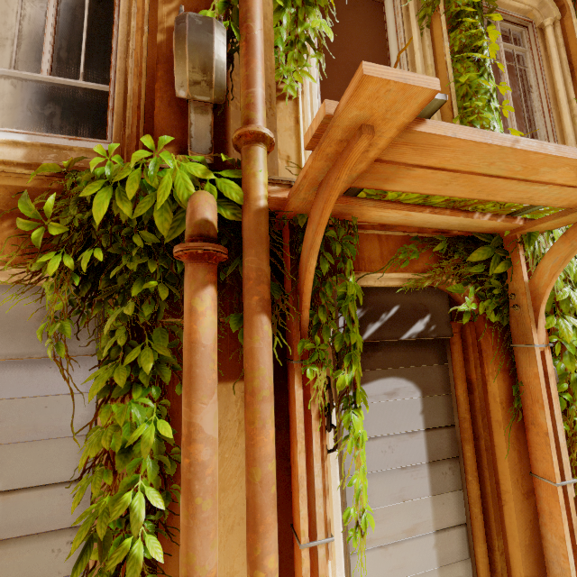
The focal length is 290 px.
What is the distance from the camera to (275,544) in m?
1.43

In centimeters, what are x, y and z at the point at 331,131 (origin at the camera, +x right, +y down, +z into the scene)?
(17, -64, 117)

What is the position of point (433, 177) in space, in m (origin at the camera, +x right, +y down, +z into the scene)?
(0.81, -0.63, 1.62)

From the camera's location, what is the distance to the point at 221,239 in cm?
177

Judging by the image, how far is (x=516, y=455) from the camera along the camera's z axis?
2531mm

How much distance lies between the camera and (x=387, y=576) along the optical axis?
2.33 metres

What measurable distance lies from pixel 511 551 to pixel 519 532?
173 mm

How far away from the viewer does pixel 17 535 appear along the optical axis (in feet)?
5.87

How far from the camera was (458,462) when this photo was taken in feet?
8.70

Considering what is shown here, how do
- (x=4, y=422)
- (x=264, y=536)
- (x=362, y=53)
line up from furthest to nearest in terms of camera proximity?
(x=362, y=53), (x=4, y=422), (x=264, y=536)

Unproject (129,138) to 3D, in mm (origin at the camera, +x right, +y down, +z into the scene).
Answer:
(-1228, -1159, 2227)

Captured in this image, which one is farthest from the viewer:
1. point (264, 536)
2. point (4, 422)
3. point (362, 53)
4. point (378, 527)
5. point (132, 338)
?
point (362, 53)

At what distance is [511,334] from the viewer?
265cm

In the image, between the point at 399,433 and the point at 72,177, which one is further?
the point at 399,433

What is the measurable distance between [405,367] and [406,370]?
0.03 m

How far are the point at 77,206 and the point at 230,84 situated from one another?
131 centimetres

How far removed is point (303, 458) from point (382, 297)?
1.47 metres

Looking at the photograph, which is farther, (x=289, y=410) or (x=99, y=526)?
(x=289, y=410)

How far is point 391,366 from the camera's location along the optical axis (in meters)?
2.63

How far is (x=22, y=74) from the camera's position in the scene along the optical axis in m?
2.39

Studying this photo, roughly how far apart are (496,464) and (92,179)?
12.6ft

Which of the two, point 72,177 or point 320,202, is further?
point 72,177

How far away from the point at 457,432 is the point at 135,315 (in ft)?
9.59
